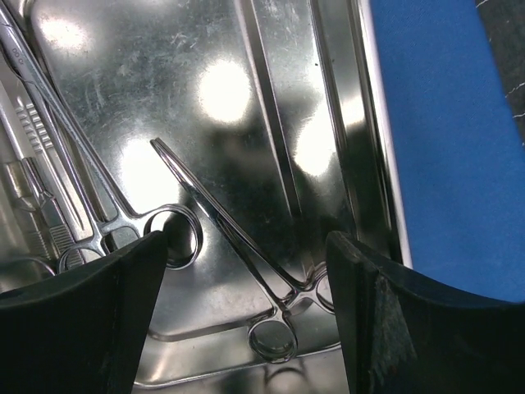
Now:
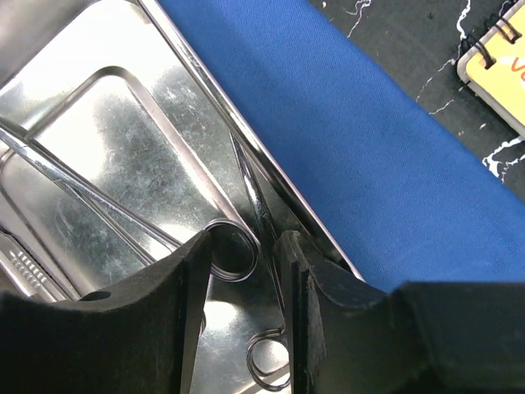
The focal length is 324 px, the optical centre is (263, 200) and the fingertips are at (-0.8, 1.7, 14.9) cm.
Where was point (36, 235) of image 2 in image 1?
[55, 92]
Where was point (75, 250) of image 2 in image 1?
[98, 128]
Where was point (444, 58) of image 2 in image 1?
out of view
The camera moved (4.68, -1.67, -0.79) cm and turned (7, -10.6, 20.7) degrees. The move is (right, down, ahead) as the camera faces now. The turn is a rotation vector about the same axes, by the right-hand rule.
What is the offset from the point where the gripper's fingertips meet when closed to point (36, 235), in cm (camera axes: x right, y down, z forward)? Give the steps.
Same point in image 1: (55, 92)
Lens distortion: small
Without the rotation = (55, 92) rotated by (-7, 10.6, -20.7) degrees = (119, 202)
Shift in x = 119 - 36 = 83 px
Pixels from centre = 119 - 263 = -144 px
Depth = (focal length * move right - pixels from centre * move ahead) / shift = (324 * 4.68 - (-144) * (-0.79)) / 83 = (1516.32 - 113.76) / 83 = 1402.56 / 83 = 16.9 cm
Right of the camera: about -12.0 cm
Down from the camera: about 1.9 cm
Offset = (right, down, depth) - fingertips = (-12.0, 1.9, 16.9) - (-0.8, 1.7, 14.9) = (-11.2, 0.2, 2.0) cm
Between the fingers? no
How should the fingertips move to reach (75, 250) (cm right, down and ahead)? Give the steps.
Same point in image 1: (98, 128)
Lens distortion: small
Without the rotation = (98, 128) rotated by (-7, 10.6, -20.7) degrees = (161, 219)
Shift in x = 161 - 75 = 86 px
Pixels from centre = 161 - 263 = -102 px
Depth = (focal length * move right - pixels from centre * move ahead) / shift = (324 * 4.68 - (-102) * (-0.79)) / 86 = (1516.32 - 80.58) / 86 = 1435.74 / 86 = 16.7 cm
Right of the camera = (x - centre x) * depth / focal length = (75 - 263) * 16.7 / 324 = -9.7 cm
Down from the camera = (y - centre y) * depth / focal length = (250 - 200) * 16.7 / 324 = 2.6 cm
Offset = (right, down, depth) - fingertips = (-9.7, 2.6, 16.7) - (-0.8, 1.7, 14.9) = (-8.9, 0.9, 1.8) cm
Between the fingers? no
